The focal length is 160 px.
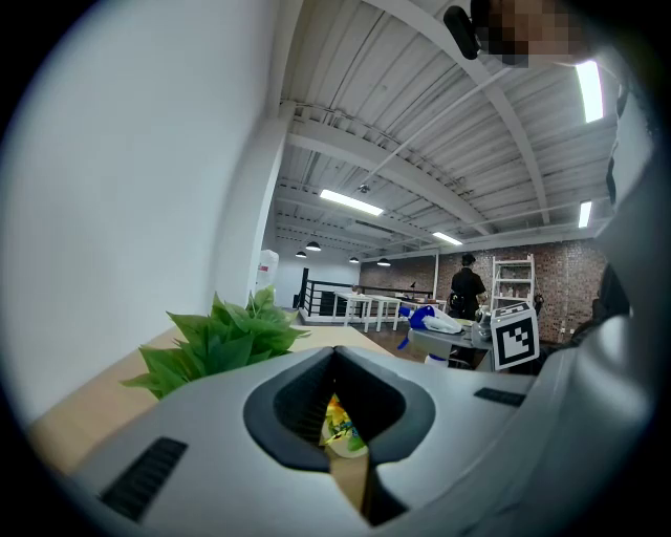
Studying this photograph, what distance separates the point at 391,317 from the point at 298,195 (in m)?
3.985

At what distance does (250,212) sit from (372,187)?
8.111ft

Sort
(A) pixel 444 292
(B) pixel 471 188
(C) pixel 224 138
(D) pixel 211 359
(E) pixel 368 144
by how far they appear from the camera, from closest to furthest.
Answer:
(D) pixel 211 359 < (C) pixel 224 138 < (E) pixel 368 144 < (B) pixel 471 188 < (A) pixel 444 292

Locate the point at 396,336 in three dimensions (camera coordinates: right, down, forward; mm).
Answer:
(1355, 1534, 3256)

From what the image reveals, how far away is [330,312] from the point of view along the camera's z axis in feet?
13.249

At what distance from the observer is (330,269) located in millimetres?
5155

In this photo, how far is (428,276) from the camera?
4453mm

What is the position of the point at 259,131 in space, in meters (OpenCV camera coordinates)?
(-0.710, -1.263, 1.108)

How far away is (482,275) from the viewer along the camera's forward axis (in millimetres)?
3682

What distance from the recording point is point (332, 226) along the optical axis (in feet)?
15.878

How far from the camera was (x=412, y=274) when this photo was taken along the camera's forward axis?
467.9 centimetres

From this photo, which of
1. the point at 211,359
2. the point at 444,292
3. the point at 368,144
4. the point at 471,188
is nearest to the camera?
the point at 211,359

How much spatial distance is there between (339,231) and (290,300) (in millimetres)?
2734

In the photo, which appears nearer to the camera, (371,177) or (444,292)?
(371,177)

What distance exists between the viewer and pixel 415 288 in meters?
4.575

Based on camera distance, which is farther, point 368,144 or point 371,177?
point 371,177

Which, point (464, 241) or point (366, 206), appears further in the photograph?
point (464, 241)

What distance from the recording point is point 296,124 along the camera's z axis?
1439 millimetres

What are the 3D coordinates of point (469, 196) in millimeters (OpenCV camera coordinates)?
(2694, -1447, 2490)

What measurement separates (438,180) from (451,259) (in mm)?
3020

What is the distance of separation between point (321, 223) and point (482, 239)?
16.334 ft

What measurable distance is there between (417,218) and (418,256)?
135.6cm

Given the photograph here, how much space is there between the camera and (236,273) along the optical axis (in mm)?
1109
